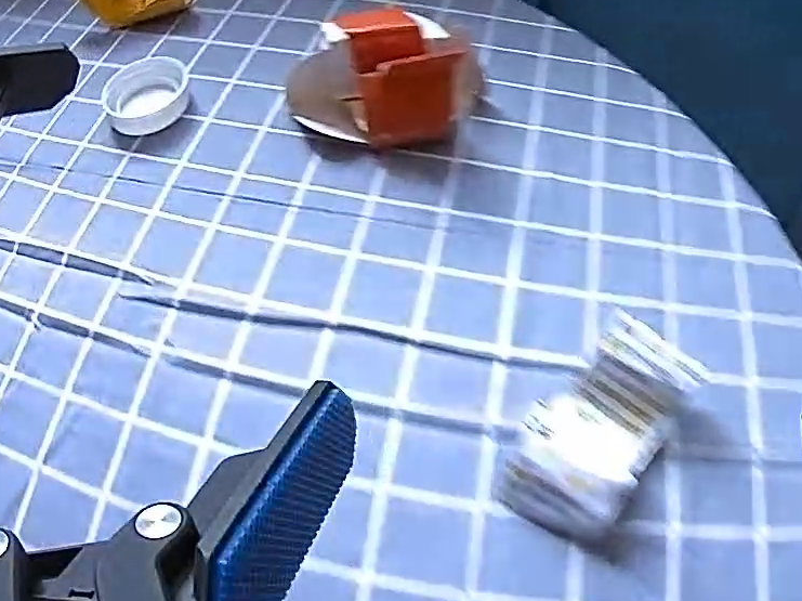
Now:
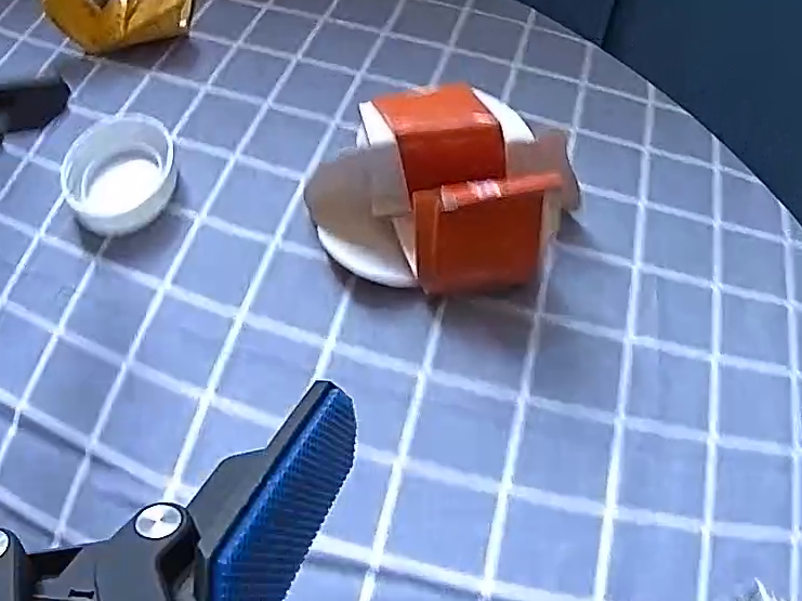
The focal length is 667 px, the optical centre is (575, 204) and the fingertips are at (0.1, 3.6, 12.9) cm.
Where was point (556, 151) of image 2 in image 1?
[464, 44]
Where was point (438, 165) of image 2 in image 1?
[377, 52]
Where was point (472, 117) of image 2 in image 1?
[401, 23]
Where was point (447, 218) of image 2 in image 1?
[386, 87]
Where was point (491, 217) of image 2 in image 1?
[416, 83]
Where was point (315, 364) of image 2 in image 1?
[291, 197]
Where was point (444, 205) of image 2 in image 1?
[381, 73]
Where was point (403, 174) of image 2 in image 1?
[353, 65]
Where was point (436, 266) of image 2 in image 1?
[380, 126]
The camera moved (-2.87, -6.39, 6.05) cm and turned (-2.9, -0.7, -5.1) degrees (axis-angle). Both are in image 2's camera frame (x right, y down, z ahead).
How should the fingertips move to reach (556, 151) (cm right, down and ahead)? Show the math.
Match in image 1: (464, 44)
Lens distortion: small
Corrected for the turn = (464, 44) rotated by (2.9, 0.7, 5.1) degrees = (487, -1)
Parallax in y = -1 - 151 = -152 px
Pixels from centre = -1 - 204 = -205 px
Depth = (focal length * move down - pixels from centre * move ahead) / parallax = (667 * (-6.39) - (-205) * 6.05) / (-152) = (-4262.13 - (-1240.25)) / (-152) = -3021.88 / (-152) = 19.9 cm
Right of the camera = (x - centre x) * depth / focal length = (556 - 575) * 19.9 / 667 = -0.6 cm
Down from the camera = (y - centre y) * depth / focal length = (151 - 204) * 19.9 / 667 = -1.6 cm
From the fingertips = (right, down, depth) - fingertips = (-0.6, -1.6, 19.9) - (0.1, 3.6, 12.9) = (-0.7, -5.2, 7.0) cm
If I closed now, would that point be between the fingertips? no
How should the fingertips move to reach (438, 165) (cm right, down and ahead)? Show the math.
Match in image 1: (377, 52)
Lens distortion: small
Corrected for the turn = (377, 52) rotated by (2.9, 0.7, 5.1) degrees = (399, 0)
Parallax in y = 0 - 165 = -165 px
Pixels from centre = 0 - 204 = -204 px
Depth = (focal length * move down - pixels from centre * move ahead) / parallax = (667 * (-6.39) - (-204) * 6.05) / (-165) = (-4262.13 - (-1234.2)) / (-165) = -3027.93 / (-165) = 18.4 cm
Right of the camera = (x - centre x) * depth / focal length = (438 - 575) * 18.4 / 667 = -3.8 cm
Down from the camera = (y - centre y) * depth / focal length = (165 - 204) * 18.4 / 667 = -1.1 cm
From the fingertips = (right, down, depth) - fingertips = (-3.8, -1.1, 18.4) - (0.1, 3.6, 12.9) = (-3.9, -4.7, 5.5) cm
If I closed now, would that point be between the fingertips? no
